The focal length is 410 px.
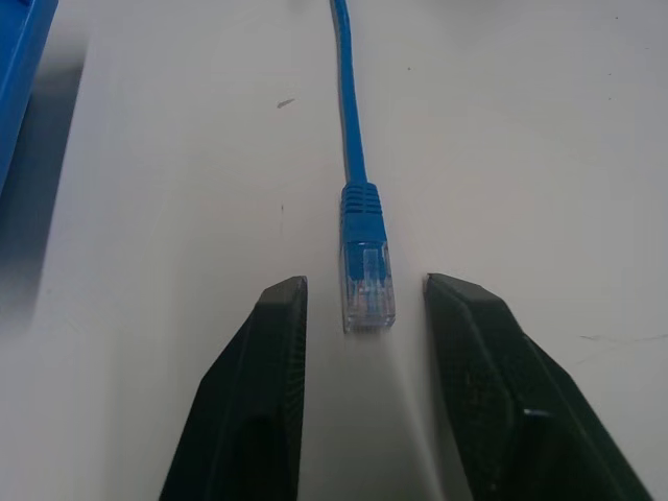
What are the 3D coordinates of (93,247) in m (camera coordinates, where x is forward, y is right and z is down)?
(0.116, -0.068, -0.001)

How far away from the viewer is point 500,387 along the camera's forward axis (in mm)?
63

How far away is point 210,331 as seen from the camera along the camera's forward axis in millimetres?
100

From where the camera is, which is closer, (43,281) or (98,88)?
(43,281)

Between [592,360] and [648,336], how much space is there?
0.02 metres

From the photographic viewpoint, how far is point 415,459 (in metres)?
0.08

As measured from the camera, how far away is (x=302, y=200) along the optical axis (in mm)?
117

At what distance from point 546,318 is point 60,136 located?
16.1 centimetres

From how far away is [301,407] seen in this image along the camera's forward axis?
0.280 feet

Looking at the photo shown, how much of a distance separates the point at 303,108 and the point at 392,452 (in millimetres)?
104

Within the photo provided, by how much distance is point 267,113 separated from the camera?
135mm

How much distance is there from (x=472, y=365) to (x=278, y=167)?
0.259 ft

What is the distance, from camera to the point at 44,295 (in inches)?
4.30

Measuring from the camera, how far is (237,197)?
0.394 feet

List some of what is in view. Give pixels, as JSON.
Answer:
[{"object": "clear plug", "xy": [367, 293]}]

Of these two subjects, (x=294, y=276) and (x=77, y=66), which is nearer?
(x=294, y=276)

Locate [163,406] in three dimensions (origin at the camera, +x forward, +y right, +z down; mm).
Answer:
(92, -39, 35)
